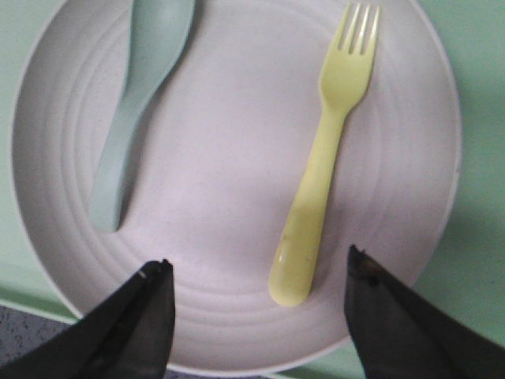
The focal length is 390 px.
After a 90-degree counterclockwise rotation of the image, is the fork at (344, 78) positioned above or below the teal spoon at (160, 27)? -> above
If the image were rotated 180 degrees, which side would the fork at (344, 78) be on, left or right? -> left
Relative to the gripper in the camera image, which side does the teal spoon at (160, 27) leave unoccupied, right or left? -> right
